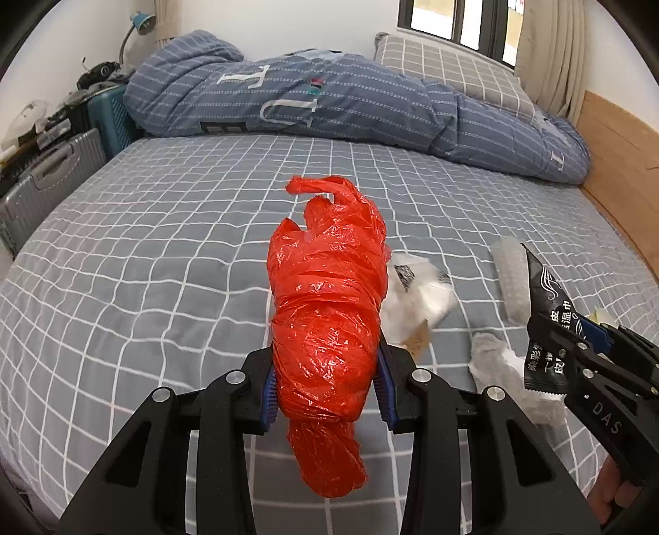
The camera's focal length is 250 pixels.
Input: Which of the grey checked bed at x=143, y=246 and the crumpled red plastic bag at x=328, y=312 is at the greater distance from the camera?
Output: The grey checked bed.
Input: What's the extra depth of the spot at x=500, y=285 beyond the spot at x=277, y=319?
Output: 0.167 meters.
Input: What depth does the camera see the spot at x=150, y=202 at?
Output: 0.353 meters.
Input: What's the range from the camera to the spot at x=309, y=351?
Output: 0.079 meters.
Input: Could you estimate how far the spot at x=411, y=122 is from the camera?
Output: 0.553 meters.
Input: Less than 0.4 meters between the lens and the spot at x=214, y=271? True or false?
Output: True.
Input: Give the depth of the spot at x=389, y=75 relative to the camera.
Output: 0.512 meters.
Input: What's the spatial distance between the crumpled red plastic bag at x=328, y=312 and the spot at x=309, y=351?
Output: 0.016 meters.
